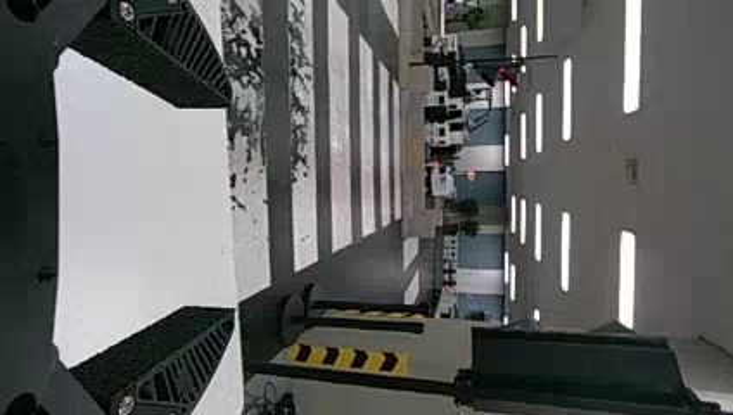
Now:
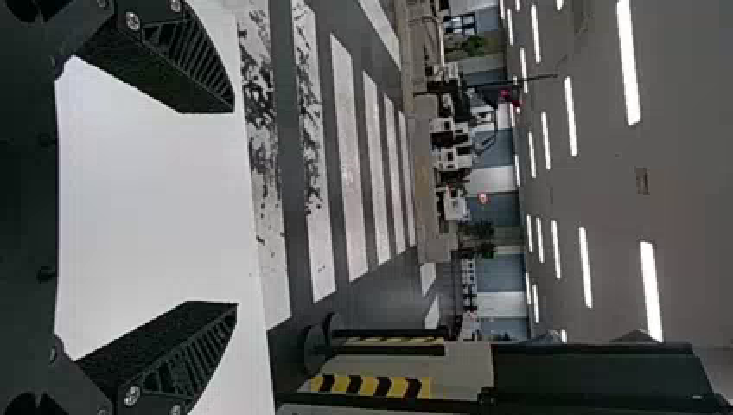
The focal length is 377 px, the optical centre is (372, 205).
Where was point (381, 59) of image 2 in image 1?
[378, 24]
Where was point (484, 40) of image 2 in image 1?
[486, 13]
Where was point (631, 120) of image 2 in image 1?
[628, 108]
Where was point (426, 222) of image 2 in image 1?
[412, 196]
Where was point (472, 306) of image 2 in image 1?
[451, 281]
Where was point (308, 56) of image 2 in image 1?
[302, 13]
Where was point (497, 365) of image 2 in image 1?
[475, 347]
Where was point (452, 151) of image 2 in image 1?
[444, 126]
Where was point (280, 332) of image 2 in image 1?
[258, 301]
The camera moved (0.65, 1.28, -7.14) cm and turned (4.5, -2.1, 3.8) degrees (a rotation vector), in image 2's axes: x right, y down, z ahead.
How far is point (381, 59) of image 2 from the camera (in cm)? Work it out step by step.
Same point in image 1: (378, 24)
Lens distortion: small
Without the rotation = (378, 24) rotated by (-4.5, 2.1, -3.8) degrees = (381, 59)
Disparity in x = 381 - 381 = 0 px, too small to triangulate
Estimated depth ≈ 515.2 cm
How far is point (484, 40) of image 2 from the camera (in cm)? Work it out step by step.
Same point in image 1: (486, 13)
Lens distortion: small
Without the rotation = (486, 13) rotated by (-4.5, 2.1, -3.8) degrees = (485, 40)
Disparity in x = 485 - 484 = 1 px, too small to triangulate
Estimated depth ≈ 1234.3 cm
